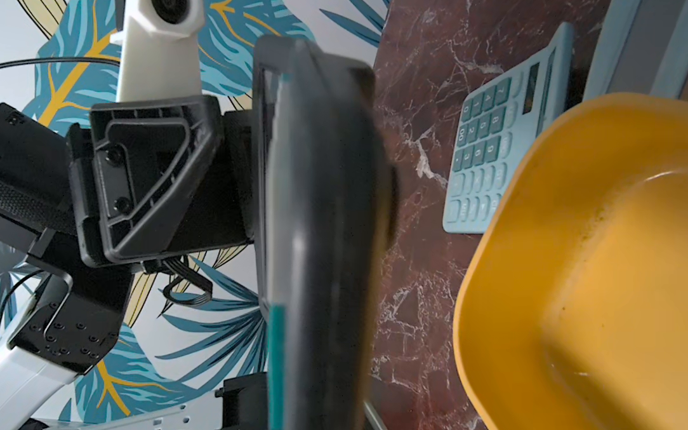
(1) What is the distance between the camera and pixel (635, 82)? Reply in plain English.
Solution: Pixel (635, 82) sits about 23.5 centimeters away.
(2) What is the distance between the camera and pixel (625, 305)? Reply in plain English.
Solution: Pixel (625, 305) sits about 23.9 centimeters away.
(3) What is the distance between the camera and pixel (656, 169)? Reply in plain English.
Solution: Pixel (656, 169) sits about 23.8 centimeters away.
(4) What is the distance between the camera and pixel (28, 219)? Reply in plain English.
Solution: Pixel (28, 219) sits about 24.7 centimeters away.
(5) What is the distance between the camera and pixel (614, 162)? Reply in plain English.
Solution: Pixel (614, 162) sits about 24.1 centimeters away.
(6) What is the distance between the camera and pixel (423, 267)? Reply in plain English.
Solution: Pixel (423, 267) sits about 43.9 centimeters away.
(7) How long would a straight line from pixel (635, 82) to pixel (656, 169) be? Reply in plain English.
Solution: Just about 4.4 centimeters.
